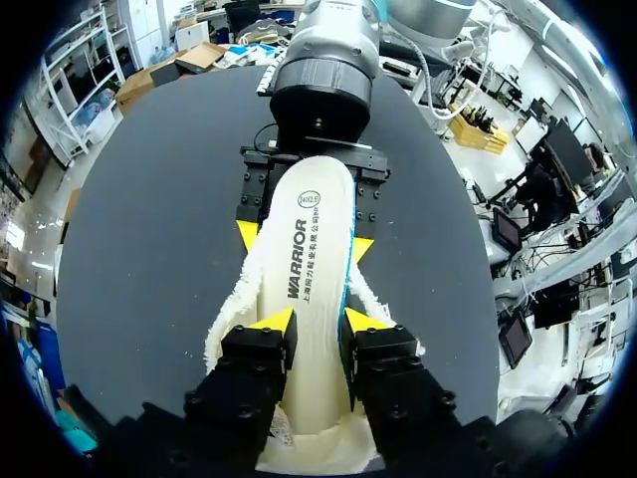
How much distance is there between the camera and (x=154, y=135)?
25.0 cm

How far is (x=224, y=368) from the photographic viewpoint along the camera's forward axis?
62 millimetres

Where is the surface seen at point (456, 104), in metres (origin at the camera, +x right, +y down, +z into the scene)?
(1.515, -1.447, 1.652)

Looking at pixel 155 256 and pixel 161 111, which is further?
pixel 161 111

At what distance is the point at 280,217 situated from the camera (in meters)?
0.141

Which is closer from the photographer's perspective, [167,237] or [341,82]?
[341,82]

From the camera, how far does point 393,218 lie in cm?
22.5

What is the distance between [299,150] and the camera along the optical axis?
0.167 meters

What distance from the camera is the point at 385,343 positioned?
7.4cm

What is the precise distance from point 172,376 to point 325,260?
0.634 ft

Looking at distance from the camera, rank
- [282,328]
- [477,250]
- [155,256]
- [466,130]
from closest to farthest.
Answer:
[282,328] < [155,256] < [477,250] < [466,130]

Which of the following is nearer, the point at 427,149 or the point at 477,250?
the point at 477,250

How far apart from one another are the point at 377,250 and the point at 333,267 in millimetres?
103

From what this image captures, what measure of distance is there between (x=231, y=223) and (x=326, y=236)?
0.122 metres

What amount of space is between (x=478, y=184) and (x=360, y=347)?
1.957m

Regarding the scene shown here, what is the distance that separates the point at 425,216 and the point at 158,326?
321 millimetres

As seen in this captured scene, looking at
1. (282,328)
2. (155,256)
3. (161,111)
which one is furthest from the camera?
(161,111)

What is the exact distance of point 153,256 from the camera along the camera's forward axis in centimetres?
17.5

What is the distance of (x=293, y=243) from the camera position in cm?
13.0

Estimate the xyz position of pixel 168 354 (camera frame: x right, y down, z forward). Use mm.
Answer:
(-148, 117, 139)

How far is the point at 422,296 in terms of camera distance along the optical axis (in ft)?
0.631

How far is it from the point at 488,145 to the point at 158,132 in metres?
2.638

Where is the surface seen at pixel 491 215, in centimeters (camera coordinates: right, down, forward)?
(137.3, -14.5, 128.1)
